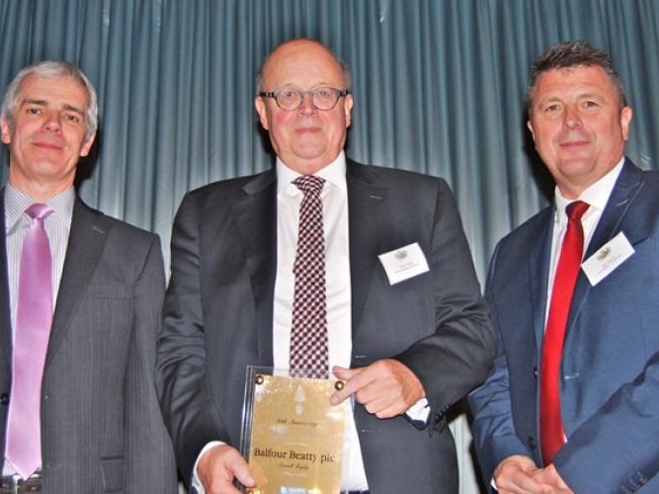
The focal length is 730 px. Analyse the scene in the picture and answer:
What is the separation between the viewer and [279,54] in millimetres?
2681

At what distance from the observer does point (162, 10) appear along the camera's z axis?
4050 mm

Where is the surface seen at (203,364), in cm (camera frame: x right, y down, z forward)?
(-41, 38, 237)

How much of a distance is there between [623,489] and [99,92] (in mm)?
3174

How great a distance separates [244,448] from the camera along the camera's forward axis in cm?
194

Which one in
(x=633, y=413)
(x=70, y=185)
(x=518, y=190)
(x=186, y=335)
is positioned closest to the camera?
(x=633, y=413)

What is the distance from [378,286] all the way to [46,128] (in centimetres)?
146

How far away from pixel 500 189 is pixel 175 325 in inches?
81.0

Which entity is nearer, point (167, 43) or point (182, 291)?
point (182, 291)

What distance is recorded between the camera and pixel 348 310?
2304 mm

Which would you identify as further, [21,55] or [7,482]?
[21,55]

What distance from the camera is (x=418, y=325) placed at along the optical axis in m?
2.28

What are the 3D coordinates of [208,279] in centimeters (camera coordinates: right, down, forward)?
(-41, 11, 244)

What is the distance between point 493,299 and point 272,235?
0.94 metres

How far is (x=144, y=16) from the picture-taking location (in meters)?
4.01

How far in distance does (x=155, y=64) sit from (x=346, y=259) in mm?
2121

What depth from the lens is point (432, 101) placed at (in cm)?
393

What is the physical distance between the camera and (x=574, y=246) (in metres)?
2.55

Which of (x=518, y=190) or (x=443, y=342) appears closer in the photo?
(x=443, y=342)

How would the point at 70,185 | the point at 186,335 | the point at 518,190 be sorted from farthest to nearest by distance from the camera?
the point at 518,190
the point at 70,185
the point at 186,335

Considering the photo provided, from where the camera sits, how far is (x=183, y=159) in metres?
3.84

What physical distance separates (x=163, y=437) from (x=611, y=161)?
191cm

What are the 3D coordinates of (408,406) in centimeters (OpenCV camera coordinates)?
(22, 45, 203)
